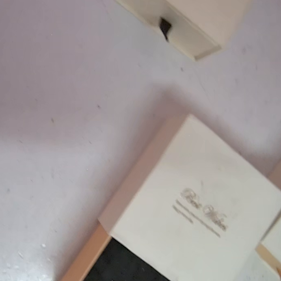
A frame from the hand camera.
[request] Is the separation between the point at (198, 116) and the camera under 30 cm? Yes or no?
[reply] yes
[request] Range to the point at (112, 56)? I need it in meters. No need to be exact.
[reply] It's roughly 0.21 m from the lens.
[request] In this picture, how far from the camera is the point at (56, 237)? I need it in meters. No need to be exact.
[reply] Approximately 0.19 m.
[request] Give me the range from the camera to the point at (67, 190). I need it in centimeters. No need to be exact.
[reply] About 20 cm.
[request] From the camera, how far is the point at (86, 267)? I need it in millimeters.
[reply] 176 mm.
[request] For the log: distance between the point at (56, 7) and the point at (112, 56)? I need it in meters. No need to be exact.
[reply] The distance is about 0.05 m.
